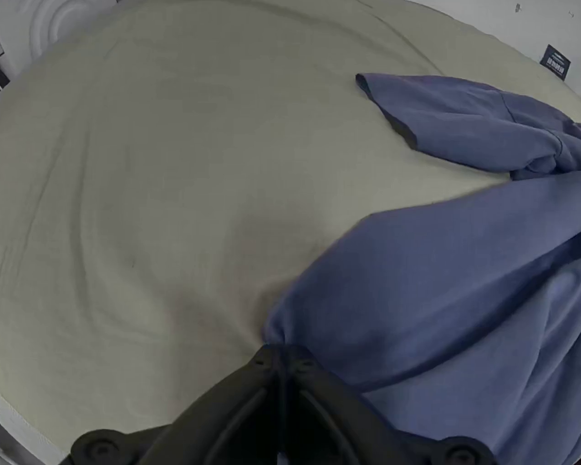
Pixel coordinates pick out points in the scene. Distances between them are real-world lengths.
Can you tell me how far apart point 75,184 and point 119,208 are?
0.059m

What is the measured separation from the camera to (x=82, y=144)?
0.174m

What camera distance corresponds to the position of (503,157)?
0.172m

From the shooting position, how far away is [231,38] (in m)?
0.254

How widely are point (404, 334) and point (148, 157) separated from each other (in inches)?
8.06

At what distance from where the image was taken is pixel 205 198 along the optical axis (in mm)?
153

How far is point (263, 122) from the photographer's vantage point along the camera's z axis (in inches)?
7.06

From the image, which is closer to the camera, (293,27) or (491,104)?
(491,104)

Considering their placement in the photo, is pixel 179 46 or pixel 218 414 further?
pixel 179 46

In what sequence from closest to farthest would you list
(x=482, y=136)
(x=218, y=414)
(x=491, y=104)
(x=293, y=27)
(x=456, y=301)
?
(x=218, y=414), (x=456, y=301), (x=482, y=136), (x=491, y=104), (x=293, y=27)

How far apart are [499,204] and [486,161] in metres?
0.040

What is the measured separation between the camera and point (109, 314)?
126 mm

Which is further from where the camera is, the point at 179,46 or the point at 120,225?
the point at 179,46

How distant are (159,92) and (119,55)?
0.561ft

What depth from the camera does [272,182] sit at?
15.8cm

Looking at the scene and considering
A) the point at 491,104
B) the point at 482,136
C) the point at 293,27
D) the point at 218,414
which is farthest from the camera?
the point at 293,27

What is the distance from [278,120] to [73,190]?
168 mm

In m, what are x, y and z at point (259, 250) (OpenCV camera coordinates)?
(-0.017, 0.010, 0.142)

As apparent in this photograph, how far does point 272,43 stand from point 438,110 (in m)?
0.192

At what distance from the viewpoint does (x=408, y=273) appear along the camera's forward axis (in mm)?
140

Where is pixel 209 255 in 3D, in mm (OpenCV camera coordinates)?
(-45, 13, 139)

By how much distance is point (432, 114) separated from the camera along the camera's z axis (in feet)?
0.620

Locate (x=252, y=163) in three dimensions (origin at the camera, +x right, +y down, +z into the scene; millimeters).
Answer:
(-25, -45, 163)
